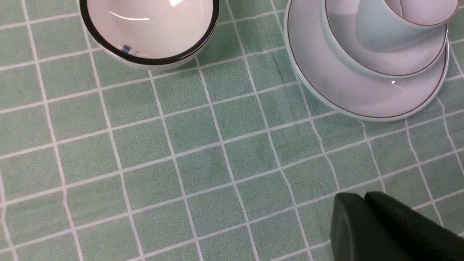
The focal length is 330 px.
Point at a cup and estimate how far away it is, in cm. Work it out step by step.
Pixel: (395, 22)
Opposite edges: (355, 25), (444, 25)
Apparent size = 444 − 355 = 89 px
True size ≈ 7.7 cm
Depth = focal length × true size ÷ apparent size = 330 × 7.7 ÷ 89 = 28.6 cm
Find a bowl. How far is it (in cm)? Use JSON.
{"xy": [152, 33], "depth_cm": 29.9}
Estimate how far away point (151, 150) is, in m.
0.305
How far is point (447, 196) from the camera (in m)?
0.345
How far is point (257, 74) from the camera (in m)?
0.336
